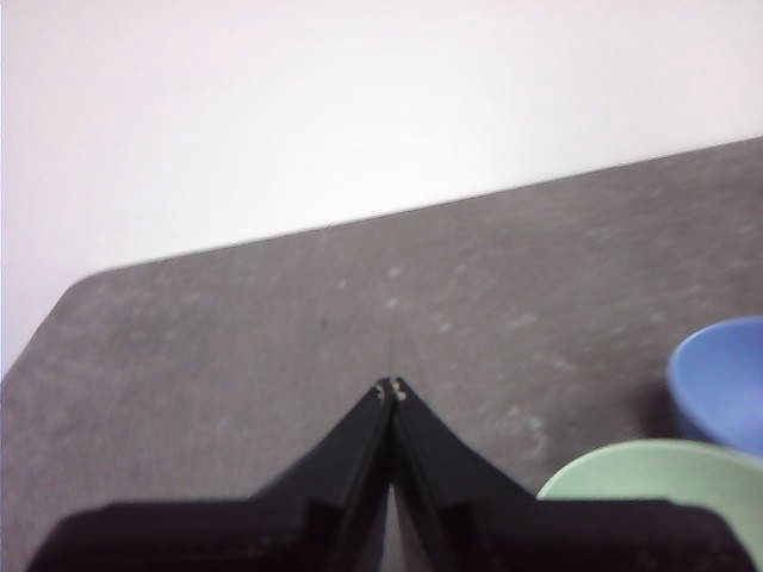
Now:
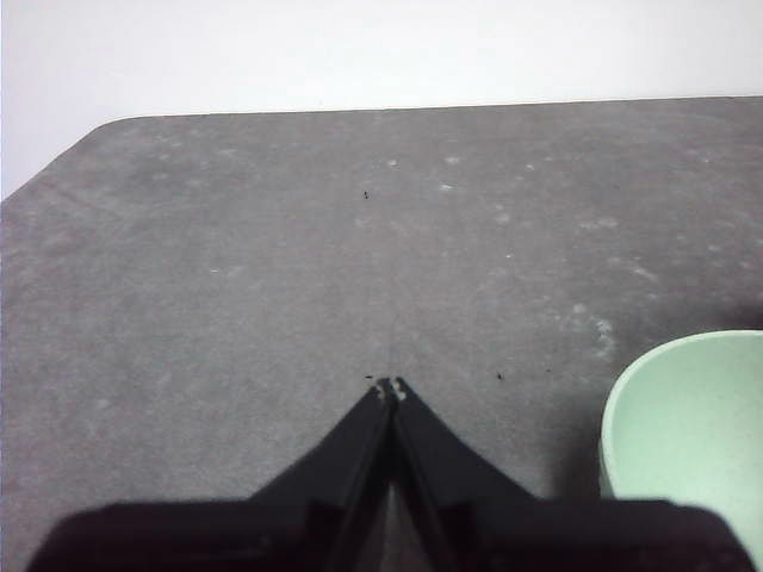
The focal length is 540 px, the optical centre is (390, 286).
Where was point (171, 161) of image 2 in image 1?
[144, 315]
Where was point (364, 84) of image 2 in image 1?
[306, 208]
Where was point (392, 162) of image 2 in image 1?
[343, 283]
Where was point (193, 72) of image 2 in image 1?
[151, 224]
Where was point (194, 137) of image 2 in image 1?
[161, 284]
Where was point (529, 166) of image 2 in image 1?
[460, 268]
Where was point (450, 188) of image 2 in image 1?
[396, 303]
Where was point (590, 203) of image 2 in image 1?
[514, 299]
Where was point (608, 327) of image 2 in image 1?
[539, 423]
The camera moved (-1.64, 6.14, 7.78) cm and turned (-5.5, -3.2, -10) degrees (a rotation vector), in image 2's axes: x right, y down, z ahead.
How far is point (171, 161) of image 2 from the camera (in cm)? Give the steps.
Same point in image 1: (144, 315)
Lens distortion: small
With the camera's turn undone = (144, 315) rotated by (5.5, 3.2, 10) degrees = (182, 224)
Parallax in y = 224 - 161 = 63 px
Pixels from centre = 224 - 286 = -62 px
Depth = (focal length * move down - pixels from centre * move ahead) / parallax = (540 * 6.14 - (-62) * 7.78) / 63 = (3315.6 - (-482.36)) / 63 = 3797.96 / 63 = 60.3 cm
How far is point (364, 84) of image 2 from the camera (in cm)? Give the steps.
Same point in image 1: (306, 208)
Lens distortion: small
With the camera's turn undone = (306, 208) rotated by (5.5, 3.2, 10) degrees = (355, 144)
Parallax in y = 144 - 84 = 60 px
Pixels from centre = 144 - 286 = -142 px
Depth = (focal length * move down - pixels from centre * move ahead) / parallax = (540 * 6.14 - (-142) * 7.78) / 60 = (3315.6 - (-1104.76)) / 60 = 4420.36 / 60 = 73.7 cm
